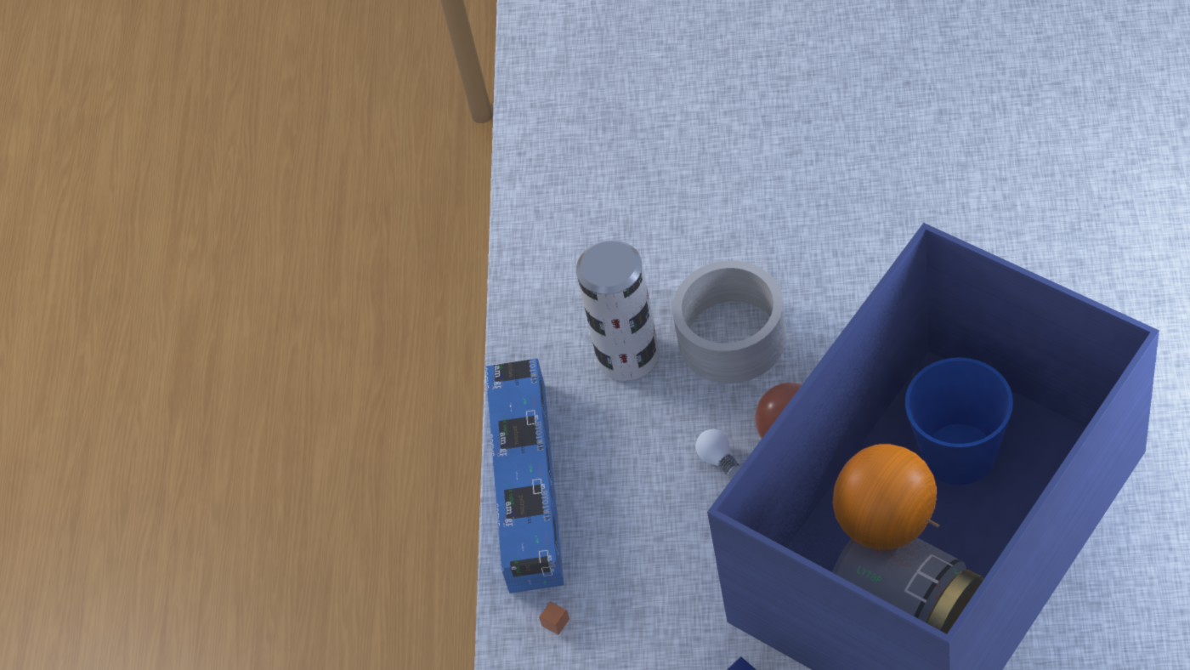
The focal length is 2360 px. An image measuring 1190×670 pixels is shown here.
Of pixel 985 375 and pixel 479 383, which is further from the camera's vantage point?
pixel 479 383

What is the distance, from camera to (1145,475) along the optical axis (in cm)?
186.1

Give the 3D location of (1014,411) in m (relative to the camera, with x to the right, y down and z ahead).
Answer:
(0.339, 0.061, 1.906)

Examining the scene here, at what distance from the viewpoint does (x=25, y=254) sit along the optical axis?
3.057 m

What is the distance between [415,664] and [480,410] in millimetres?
340

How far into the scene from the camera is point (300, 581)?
2723mm

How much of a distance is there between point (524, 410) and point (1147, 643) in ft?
1.717

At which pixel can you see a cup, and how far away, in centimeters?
(959, 417), 189.6 centimeters

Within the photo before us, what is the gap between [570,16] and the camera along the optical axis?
2.218m

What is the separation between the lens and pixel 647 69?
2.168 metres

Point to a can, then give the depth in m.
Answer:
[618, 309], 1.887 m

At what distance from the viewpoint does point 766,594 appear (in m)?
1.746

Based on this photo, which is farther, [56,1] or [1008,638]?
[56,1]

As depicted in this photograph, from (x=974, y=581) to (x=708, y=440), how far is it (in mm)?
264

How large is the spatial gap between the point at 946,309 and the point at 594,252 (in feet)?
0.933

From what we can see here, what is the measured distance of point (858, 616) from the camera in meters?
1.673

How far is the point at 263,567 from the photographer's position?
8.992 ft

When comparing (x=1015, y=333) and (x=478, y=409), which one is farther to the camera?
(x=478, y=409)

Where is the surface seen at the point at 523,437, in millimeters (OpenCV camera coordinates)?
(-58, 83, 1909)
